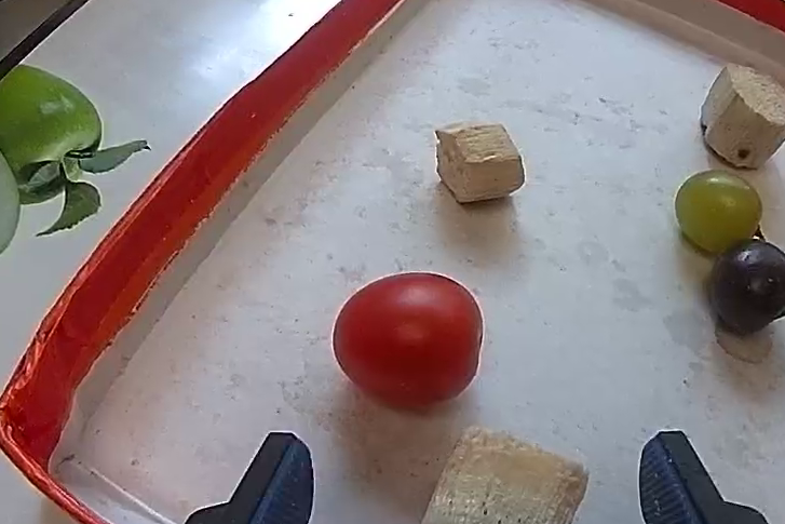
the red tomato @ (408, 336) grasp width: 34 mm.
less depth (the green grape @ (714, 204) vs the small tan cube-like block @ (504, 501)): The small tan cube-like block.
